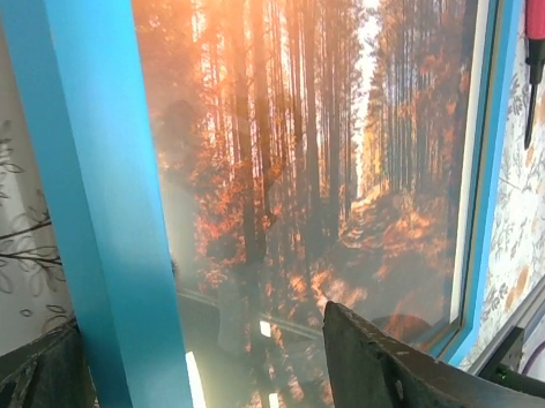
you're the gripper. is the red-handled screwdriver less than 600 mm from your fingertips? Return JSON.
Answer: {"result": true}
